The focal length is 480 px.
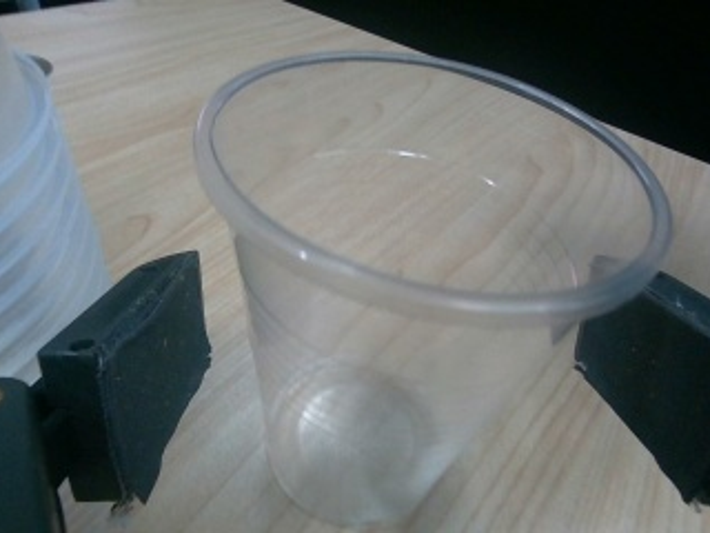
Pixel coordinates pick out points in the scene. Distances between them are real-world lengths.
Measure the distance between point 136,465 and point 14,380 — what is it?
21mm

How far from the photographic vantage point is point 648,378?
0.07 meters

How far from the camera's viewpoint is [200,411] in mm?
136

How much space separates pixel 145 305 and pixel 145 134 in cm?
19.1

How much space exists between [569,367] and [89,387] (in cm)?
15.2

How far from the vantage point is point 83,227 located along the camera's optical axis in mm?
184

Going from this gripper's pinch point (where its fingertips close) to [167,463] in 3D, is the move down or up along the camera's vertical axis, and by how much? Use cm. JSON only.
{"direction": "down", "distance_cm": 4.5}

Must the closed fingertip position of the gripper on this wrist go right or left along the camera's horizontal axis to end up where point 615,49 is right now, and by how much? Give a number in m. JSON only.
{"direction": "right", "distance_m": 0.281}

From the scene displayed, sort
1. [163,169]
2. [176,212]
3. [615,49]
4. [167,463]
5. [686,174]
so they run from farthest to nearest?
[615,49] → [686,174] → [163,169] → [176,212] → [167,463]

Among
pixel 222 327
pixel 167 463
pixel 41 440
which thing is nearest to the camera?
pixel 41 440

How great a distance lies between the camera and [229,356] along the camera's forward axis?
5.96 inches

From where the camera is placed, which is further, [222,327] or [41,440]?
[222,327]

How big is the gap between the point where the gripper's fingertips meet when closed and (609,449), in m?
0.09

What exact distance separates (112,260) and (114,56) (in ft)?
0.64

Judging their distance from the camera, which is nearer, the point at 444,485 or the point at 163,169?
the point at 444,485

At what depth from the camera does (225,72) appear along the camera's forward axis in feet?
1.00

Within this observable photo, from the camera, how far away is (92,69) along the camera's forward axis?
28.5cm

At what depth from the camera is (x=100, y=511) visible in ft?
0.32

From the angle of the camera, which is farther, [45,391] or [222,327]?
[222,327]

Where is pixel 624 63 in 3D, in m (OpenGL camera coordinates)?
(0.300, 0.226, -0.536)

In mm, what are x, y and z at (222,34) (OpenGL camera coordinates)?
(-98, 173, -354)

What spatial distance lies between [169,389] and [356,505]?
0.185 feet

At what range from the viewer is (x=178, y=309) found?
0.288 feet

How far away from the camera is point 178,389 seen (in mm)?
88

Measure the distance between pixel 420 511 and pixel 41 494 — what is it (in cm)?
9.9

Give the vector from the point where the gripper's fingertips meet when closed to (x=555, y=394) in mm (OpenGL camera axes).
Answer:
(57, -35, -46)

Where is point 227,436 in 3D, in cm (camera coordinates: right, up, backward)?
(-3.5, -4.7, -13.2)
